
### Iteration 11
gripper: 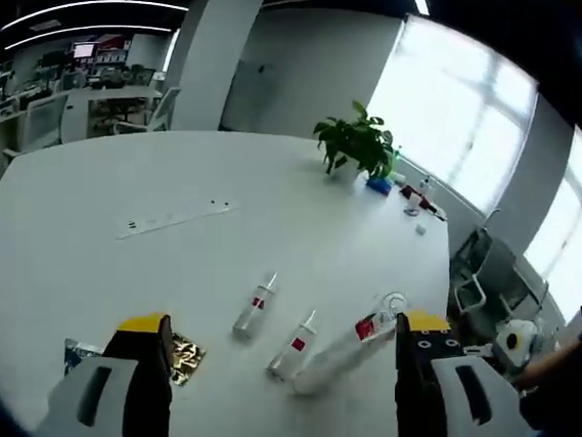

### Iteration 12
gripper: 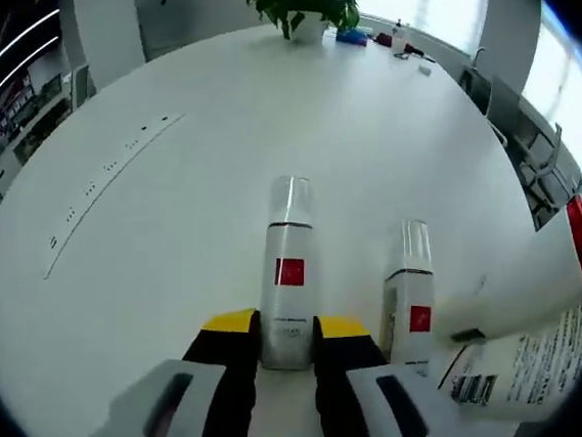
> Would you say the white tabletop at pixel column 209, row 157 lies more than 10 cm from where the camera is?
yes
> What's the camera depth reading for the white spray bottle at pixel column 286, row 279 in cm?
~10.9 cm
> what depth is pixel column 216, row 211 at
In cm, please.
~17.0 cm
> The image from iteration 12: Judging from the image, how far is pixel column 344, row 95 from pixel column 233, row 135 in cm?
~19.8 cm
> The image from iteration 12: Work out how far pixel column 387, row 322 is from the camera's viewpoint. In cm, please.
~11.1 cm
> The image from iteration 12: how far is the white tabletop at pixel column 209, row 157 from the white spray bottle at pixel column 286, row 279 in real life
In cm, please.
~15.8 cm
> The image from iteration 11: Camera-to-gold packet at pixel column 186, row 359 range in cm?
~20.0 cm
